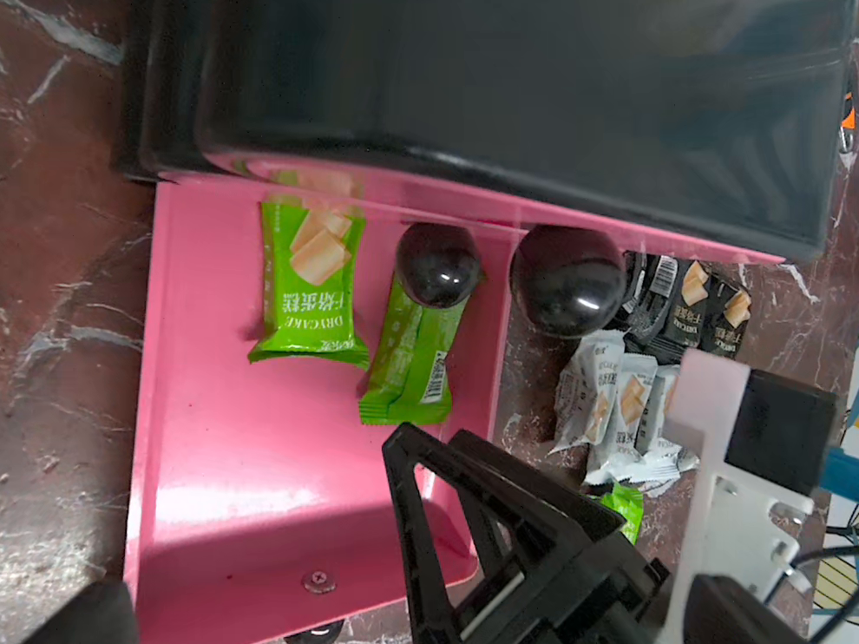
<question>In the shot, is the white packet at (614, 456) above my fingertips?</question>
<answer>Yes</answer>
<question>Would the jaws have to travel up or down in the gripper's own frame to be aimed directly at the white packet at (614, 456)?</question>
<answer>Down</answer>
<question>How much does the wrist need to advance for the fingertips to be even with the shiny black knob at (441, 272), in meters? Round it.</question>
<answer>About 0.12 meters</answer>
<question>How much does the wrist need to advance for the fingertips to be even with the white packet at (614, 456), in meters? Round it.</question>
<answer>About 0.24 meters</answer>
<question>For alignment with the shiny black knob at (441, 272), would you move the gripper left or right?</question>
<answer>Right</answer>
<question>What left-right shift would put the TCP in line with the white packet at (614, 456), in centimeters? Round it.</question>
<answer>Right: 14 centimeters</answer>
